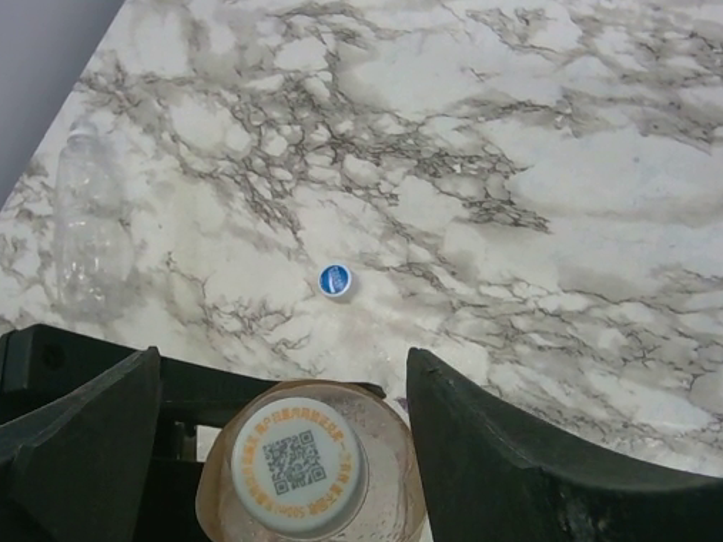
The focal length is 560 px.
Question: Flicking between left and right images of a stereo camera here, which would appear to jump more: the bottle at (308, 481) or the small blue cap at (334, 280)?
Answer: the bottle

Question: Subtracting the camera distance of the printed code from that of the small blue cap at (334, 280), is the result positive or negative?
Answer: positive

